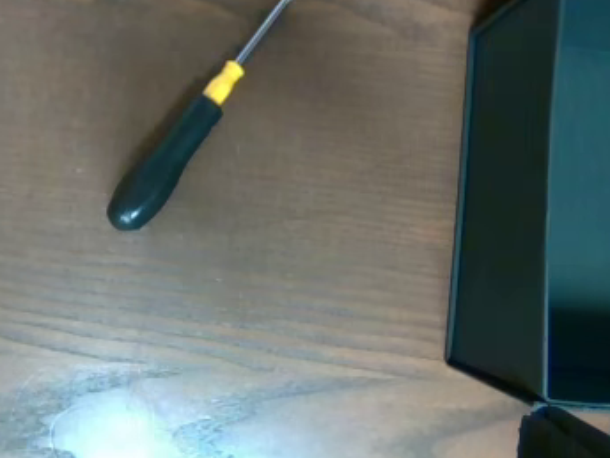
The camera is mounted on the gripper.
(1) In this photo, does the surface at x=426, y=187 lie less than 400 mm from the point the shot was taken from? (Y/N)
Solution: Y
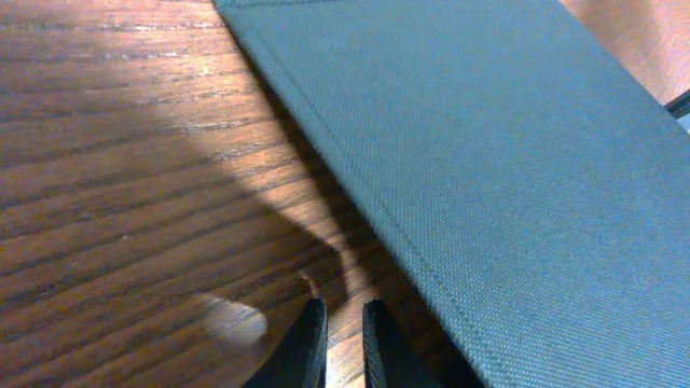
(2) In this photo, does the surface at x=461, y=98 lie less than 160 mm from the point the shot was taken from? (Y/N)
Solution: Y
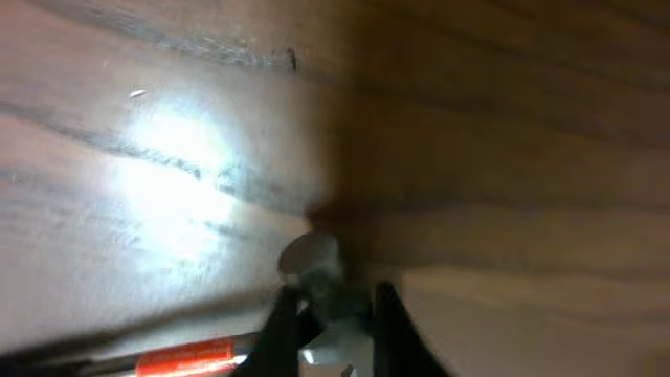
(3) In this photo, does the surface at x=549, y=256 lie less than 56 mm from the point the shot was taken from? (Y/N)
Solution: N
